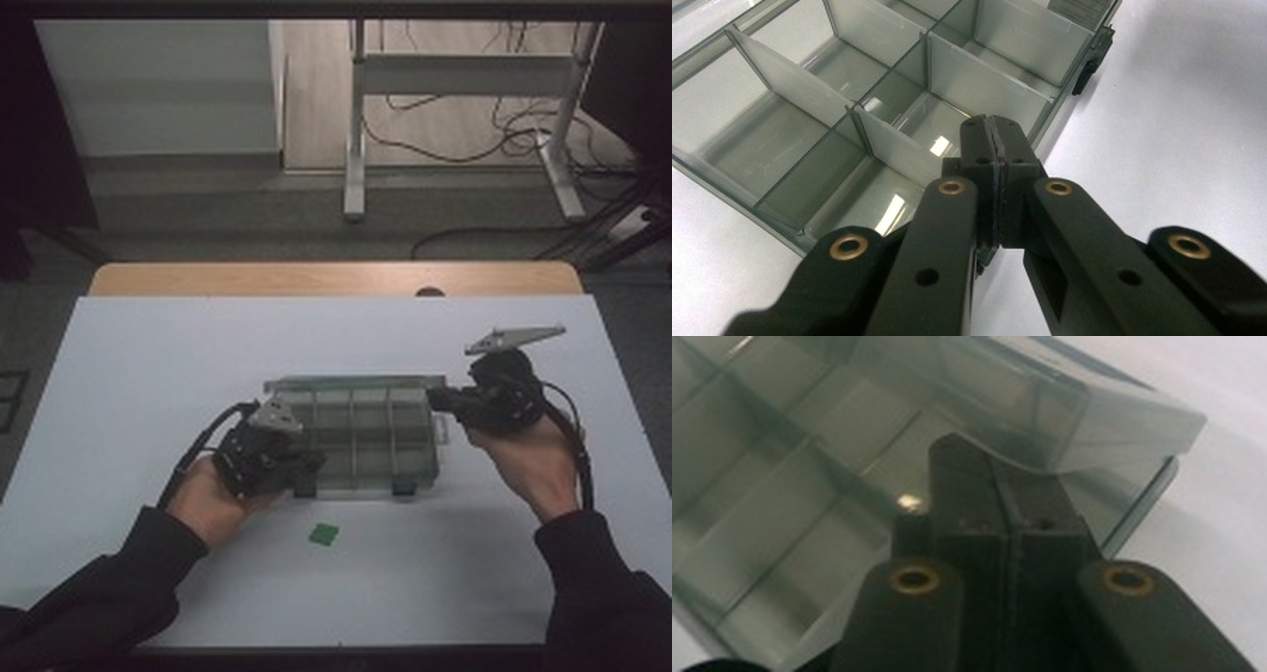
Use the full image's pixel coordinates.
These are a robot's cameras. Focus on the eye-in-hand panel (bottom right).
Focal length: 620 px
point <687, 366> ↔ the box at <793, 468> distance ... 7 cm.
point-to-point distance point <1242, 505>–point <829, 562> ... 15 cm.
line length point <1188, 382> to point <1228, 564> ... 8 cm.
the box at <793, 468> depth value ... 20 cm.
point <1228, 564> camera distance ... 22 cm.
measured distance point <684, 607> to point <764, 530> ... 5 cm.
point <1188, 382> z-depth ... 25 cm.
